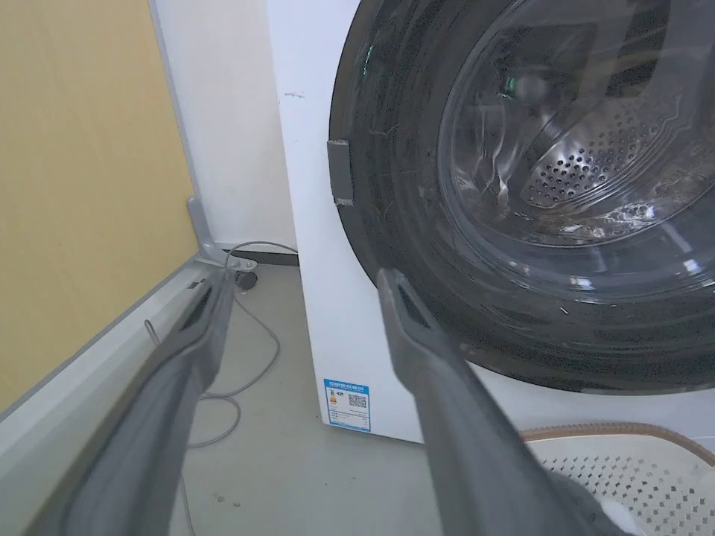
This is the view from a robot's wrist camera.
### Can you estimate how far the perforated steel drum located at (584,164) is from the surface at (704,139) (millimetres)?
Approximately 97 millimeters.

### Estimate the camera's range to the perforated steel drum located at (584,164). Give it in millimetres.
Approximately 376 millimeters.

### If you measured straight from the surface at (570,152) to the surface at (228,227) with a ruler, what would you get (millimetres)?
Approximately 939 millimeters.

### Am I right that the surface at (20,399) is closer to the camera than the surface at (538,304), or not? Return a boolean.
False

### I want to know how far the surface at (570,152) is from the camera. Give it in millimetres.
Approximately 371 millimeters.

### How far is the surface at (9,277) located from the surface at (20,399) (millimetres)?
Approximately 243 millimeters.

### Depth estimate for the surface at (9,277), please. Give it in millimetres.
Approximately 570 millimeters.

